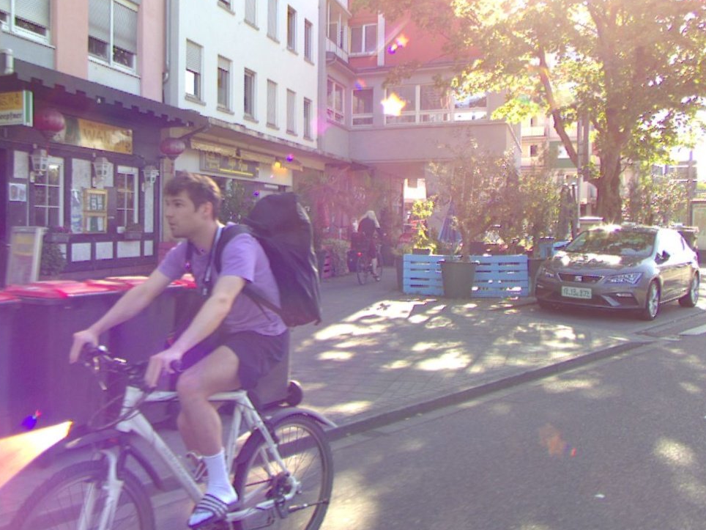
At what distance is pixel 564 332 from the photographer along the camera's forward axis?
1001 cm

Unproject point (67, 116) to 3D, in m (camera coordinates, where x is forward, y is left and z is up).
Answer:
(13.55, 5.63, 2.82)

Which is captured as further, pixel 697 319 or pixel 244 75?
pixel 244 75

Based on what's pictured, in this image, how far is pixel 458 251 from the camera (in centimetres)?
1603

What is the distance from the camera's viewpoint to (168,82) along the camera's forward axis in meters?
17.4

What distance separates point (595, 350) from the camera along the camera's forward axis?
8917 mm

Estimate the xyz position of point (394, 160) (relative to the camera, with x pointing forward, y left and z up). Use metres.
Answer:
(34.76, -1.83, 4.72)

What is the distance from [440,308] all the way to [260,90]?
44.0ft

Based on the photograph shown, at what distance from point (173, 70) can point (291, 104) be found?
963 centimetres

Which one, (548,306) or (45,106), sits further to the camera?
(548,306)

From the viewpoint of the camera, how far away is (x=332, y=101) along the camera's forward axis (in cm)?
3444

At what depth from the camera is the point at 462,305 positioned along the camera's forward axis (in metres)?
12.6

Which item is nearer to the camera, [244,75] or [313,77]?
[244,75]

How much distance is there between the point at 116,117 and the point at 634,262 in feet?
34.2

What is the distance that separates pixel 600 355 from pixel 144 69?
1195 cm

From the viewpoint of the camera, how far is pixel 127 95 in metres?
13.3

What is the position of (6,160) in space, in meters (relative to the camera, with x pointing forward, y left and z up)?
(11.99, 6.11, 1.75)

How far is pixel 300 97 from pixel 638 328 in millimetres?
18451

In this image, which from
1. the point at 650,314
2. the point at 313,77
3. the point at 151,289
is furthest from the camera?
the point at 313,77

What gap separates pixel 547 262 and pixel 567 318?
1.70 metres

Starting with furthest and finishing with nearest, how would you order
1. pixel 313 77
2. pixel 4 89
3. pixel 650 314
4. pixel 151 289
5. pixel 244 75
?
1. pixel 313 77
2. pixel 244 75
3. pixel 650 314
4. pixel 4 89
5. pixel 151 289

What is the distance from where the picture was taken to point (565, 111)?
2181 centimetres

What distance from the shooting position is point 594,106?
20.8 meters
